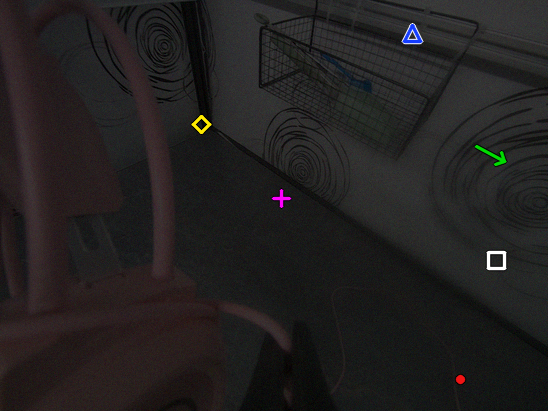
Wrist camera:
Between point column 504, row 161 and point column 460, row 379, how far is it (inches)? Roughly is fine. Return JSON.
{"result_in": 15}
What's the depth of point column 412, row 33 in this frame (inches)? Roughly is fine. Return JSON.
{"result_in": 13}
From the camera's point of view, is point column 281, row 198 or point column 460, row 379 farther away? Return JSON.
{"result": "point column 281, row 198"}
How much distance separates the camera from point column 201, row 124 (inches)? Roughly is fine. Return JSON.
{"result_in": 35}
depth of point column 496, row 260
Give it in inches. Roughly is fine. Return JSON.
{"result_in": 18}
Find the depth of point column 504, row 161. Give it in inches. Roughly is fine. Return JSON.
{"result_in": 15}
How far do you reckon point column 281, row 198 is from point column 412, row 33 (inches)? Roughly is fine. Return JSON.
{"result_in": 17}
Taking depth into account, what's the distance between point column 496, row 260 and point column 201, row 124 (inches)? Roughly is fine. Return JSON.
{"result_in": 37}
